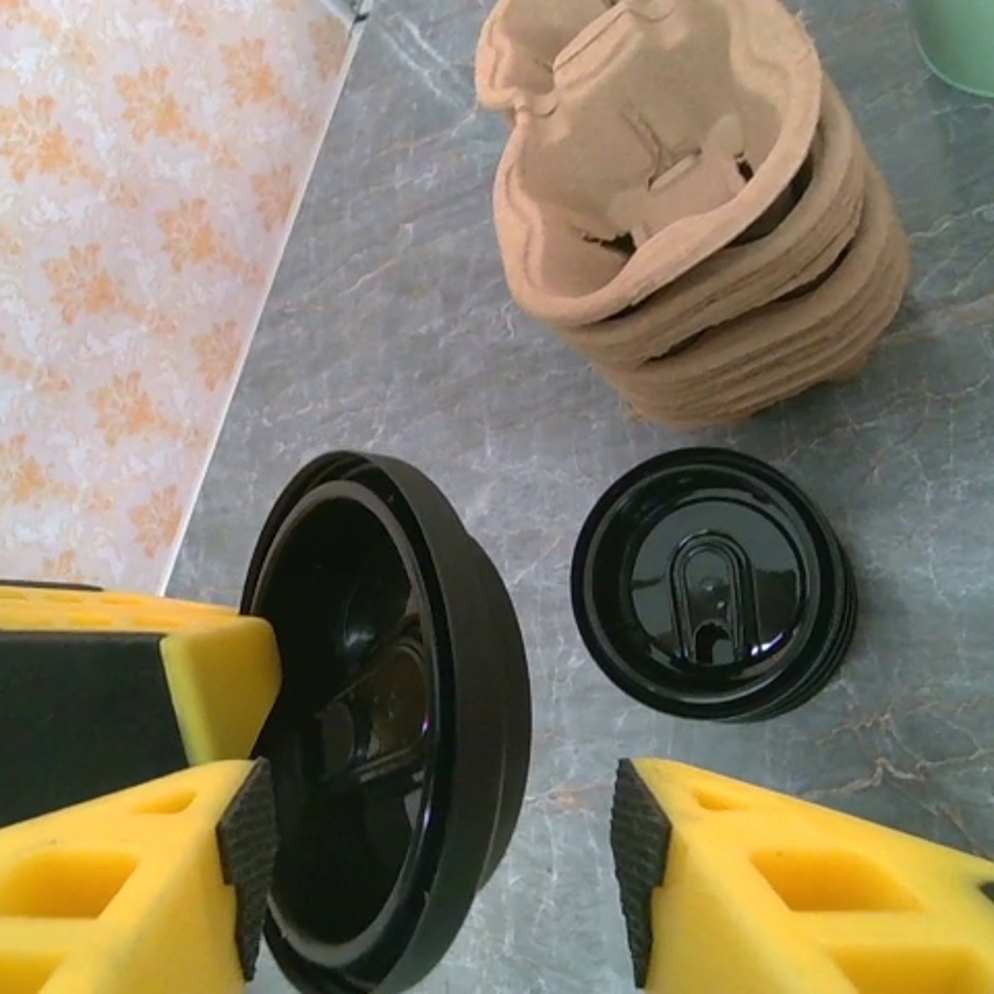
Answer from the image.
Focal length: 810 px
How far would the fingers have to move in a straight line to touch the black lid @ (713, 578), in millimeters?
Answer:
Roughly 208 millimeters.
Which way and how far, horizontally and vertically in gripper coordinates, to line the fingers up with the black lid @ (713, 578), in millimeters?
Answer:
Right: 94 millimeters and down: 77 millimeters.
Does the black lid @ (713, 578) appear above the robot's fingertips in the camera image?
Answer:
Yes.
